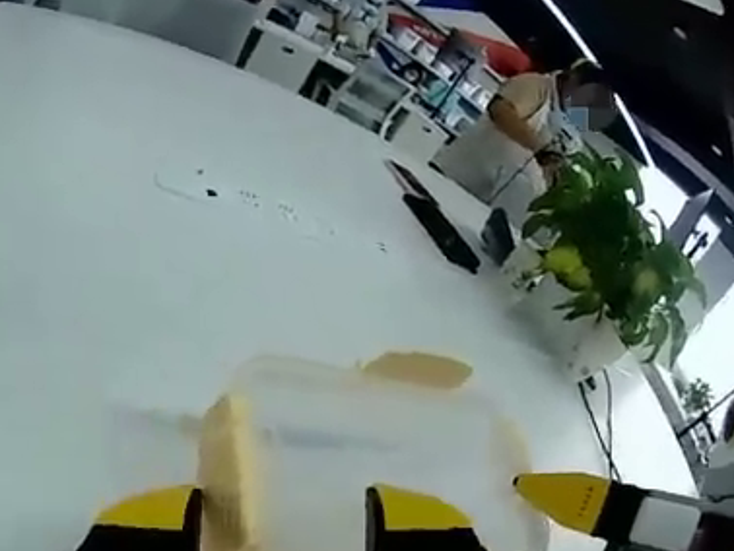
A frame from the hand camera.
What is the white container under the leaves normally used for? Holding a growing plant
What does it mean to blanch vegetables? Boil briefly, then cool in ice water
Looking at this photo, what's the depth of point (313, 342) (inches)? Around 11.2 inches
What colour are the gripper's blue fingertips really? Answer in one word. Yellow
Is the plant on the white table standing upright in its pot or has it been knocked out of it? The plant is standing upright in its pot.
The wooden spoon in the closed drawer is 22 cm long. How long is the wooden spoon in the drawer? 22 cm
